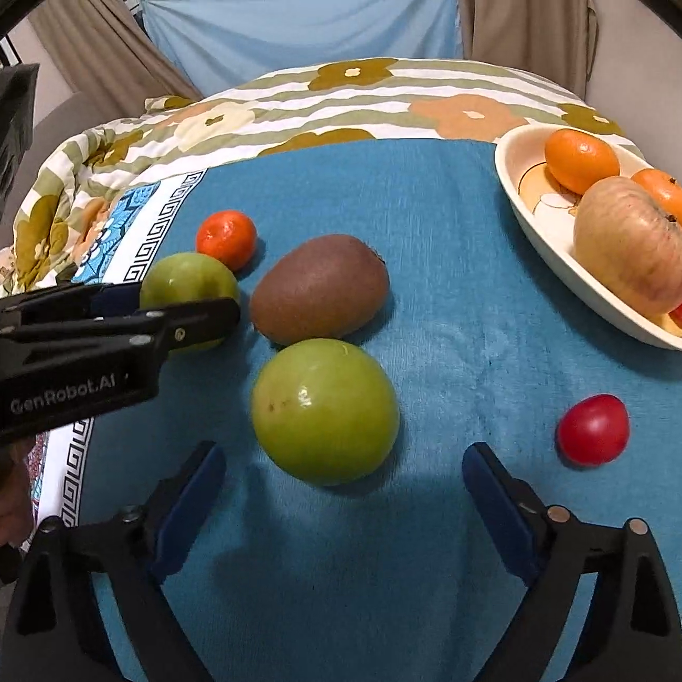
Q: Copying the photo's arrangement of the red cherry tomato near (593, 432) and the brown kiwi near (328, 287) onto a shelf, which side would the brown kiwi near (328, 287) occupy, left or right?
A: Left
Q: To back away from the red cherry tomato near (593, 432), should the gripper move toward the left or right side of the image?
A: Left
